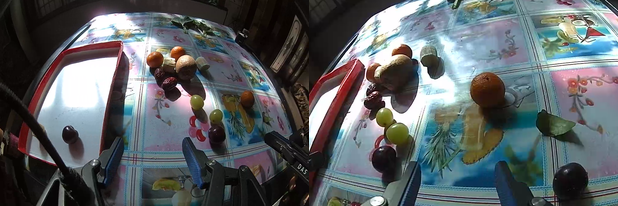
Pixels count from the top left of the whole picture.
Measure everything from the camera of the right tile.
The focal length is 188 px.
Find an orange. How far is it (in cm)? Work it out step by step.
Location: (487, 89)
Edges: (469, 90), (505, 90)
Size in pixels = 505 - 469 = 36 px
Physical size: about 3.6 cm
Distance = focal length * physical size / size in pixels = 188 * 3.6 / 36 = 18.8 cm
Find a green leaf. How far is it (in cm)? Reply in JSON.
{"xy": [555, 125], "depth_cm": 15.5}
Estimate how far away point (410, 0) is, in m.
0.582
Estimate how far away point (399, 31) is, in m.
0.453
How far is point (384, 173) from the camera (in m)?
0.196
